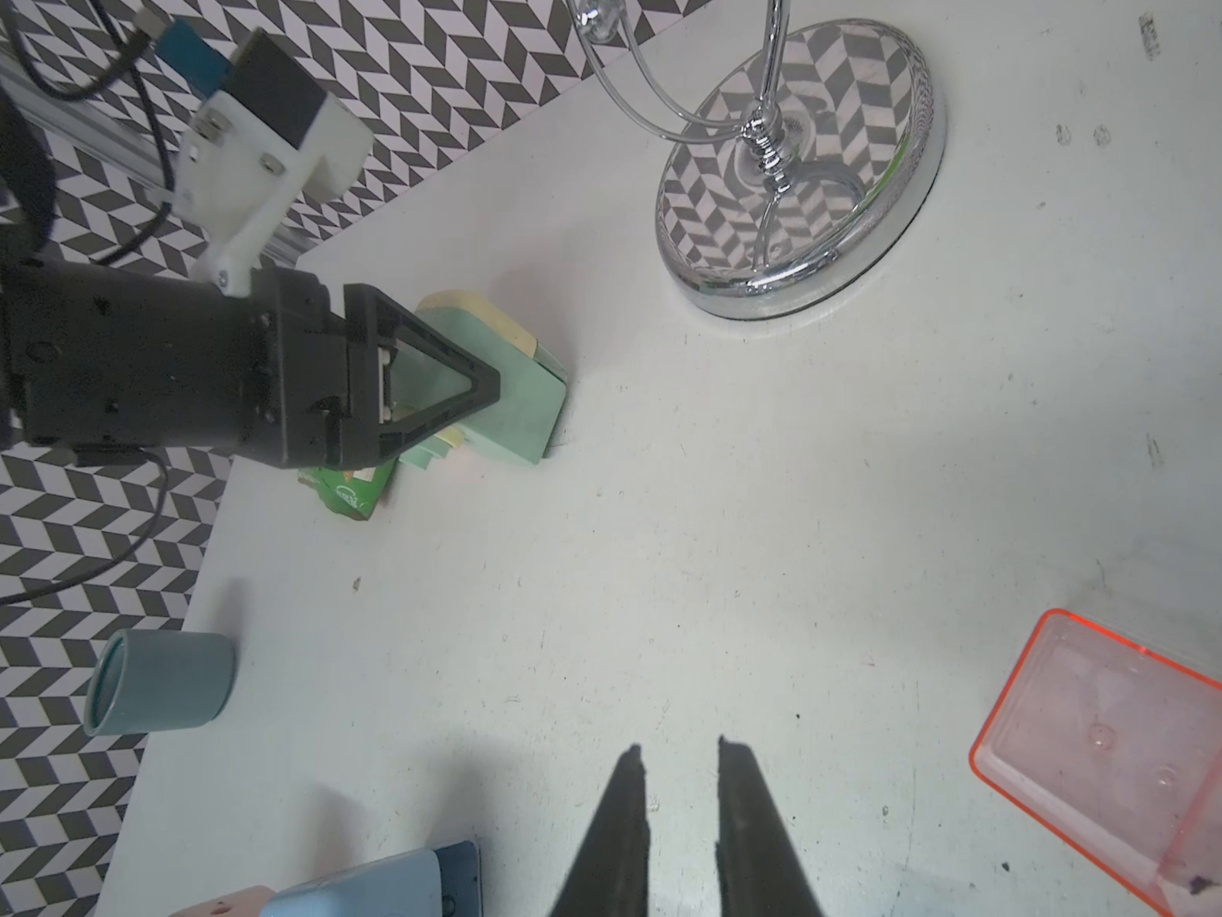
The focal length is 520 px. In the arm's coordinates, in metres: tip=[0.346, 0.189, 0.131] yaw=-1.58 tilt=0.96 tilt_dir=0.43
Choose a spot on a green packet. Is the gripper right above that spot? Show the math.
Green packet: at (352, 489)
Where the gripper would land: (821, 727)
Error right in the picture ≈ -0.306 m
Error up in the picture ≈ 0.130 m
Picture right, in the arm's axes = (cos(yaw), sin(yaw)) = (cos(-1.58), sin(-1.58)) = (-0.009, -1.000)
Picture up, in the arm's axes = (-sin(yaw), cos(yaw)) = (1.000, -0.009)
Move = error right × picture right + error up × picture up = -0.306 × (-0.009, -1.000) + 0.130 × (1.000, -0.009) = (0.133, 0.305) m
New position = tip + move = (0.346, 0.189) + (0.133, 0.305) = (0.479, 0.494) m
Distance to move = √(0.133² + 0.305²) = 0.333 m
Lined up (within 0.02 m)? 0.333 ≥ 0.02, so no
